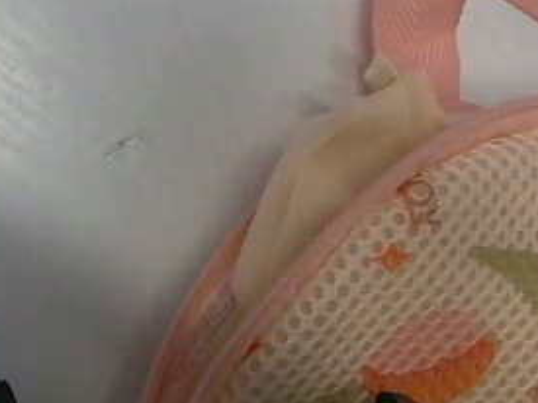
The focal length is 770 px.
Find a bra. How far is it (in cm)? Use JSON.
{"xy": [319, 173], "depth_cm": 15.5}
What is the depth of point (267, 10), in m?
0.17
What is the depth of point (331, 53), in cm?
17.2
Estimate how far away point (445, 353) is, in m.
0.15
